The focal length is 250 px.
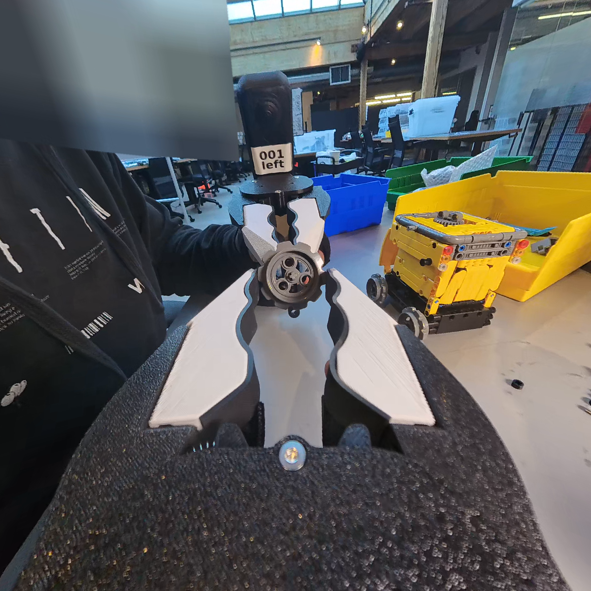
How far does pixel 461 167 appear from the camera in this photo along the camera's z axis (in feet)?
1.67

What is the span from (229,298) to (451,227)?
9.16 inches

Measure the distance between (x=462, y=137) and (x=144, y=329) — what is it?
355.9cm

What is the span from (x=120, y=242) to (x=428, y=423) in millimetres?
319

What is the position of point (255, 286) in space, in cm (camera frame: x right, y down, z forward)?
(-2.0, -0.5, 12.1)

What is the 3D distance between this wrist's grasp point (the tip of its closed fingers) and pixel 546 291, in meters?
0.36

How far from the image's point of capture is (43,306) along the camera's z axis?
0.18 m

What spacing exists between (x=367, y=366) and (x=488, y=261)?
23.7cm

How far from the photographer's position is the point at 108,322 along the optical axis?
240 mm

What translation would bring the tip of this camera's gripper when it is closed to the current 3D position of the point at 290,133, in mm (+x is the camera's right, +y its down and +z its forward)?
(-5, -134, 75)

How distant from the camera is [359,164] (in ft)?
7.35

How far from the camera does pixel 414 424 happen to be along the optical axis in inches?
2.43

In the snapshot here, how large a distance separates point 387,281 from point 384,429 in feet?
0.97

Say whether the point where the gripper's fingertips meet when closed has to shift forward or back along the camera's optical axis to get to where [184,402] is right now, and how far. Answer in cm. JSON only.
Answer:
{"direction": "back", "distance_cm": 8.7}

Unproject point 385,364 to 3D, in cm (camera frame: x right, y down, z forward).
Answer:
(2.8, 2.2, 7.7)

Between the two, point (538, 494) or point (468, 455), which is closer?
point (468, 455)

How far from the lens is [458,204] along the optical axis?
0.47m

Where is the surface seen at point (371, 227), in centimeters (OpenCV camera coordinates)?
(18.5, -16.3, 59.9)

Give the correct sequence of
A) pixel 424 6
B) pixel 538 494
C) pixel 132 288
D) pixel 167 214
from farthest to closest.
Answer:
1. pixel 424 6
2. pixel 167 214
3. pixel 132 288
4. pixel 538 494

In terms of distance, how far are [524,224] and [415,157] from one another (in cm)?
345.3

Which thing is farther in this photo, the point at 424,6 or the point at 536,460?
the point at 424,6

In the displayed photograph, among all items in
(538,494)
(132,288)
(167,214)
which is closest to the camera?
(538,494)

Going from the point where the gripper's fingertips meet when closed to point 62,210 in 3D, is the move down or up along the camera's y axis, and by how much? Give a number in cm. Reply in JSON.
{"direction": "up", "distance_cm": 6.2}

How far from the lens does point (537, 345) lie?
24.3cm

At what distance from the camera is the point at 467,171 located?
20.65 inches

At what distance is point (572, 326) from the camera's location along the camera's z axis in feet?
0.85

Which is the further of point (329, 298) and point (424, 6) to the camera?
point (424, 6)
